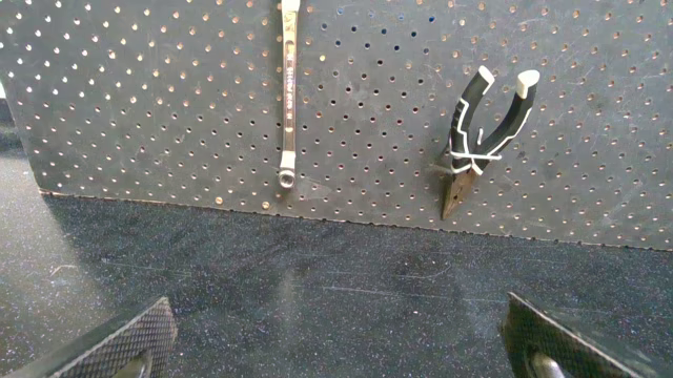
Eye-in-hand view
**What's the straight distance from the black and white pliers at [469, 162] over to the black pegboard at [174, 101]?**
11.3 inches

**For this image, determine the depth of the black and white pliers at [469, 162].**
Maybe 12.1 inches.

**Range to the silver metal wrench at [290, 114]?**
12.9 inches.

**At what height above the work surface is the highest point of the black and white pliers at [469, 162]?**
It reaches 7.0 inches.

